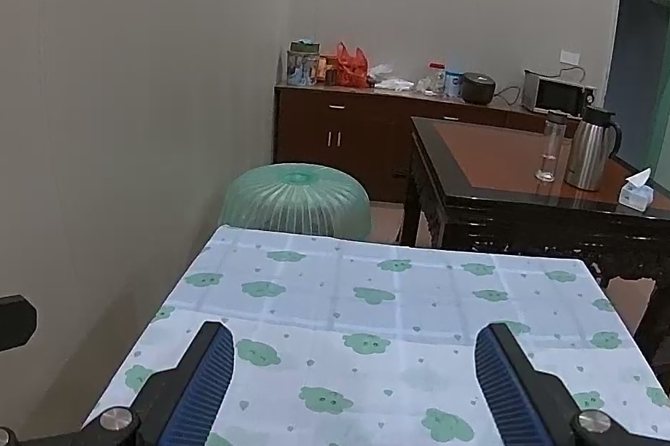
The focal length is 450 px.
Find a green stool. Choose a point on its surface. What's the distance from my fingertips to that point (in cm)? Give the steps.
Where the fingertips would meet: at (355, 336), depth ~ 12.9 cm
Green stool: at (292, 199), depth ~ 147.8 cm
Forward = object depth - fingertip depth = 147.8 - 12.9 = 134.9 cm
Right of the fingertips ~ -19.6 cm
Down from the fingertips ~ -8.3 cm
Straight-line distance = sqrt(forward**2 + right**2 + down**2) = sqrt(134.9**2 + (-19.6)**2 + (-8.3)**2) = 136.6 cm
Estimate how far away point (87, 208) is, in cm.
82.1
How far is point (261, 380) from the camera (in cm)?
54.4
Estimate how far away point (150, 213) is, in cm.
114.1
